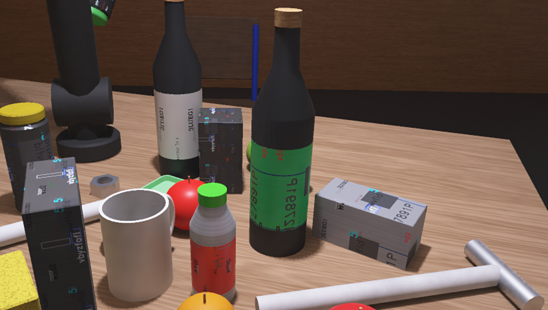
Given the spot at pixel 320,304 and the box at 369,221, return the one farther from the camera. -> The box at 369,221
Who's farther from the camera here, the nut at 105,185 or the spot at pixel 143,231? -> The nut at 105,185
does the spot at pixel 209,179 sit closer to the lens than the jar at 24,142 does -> No
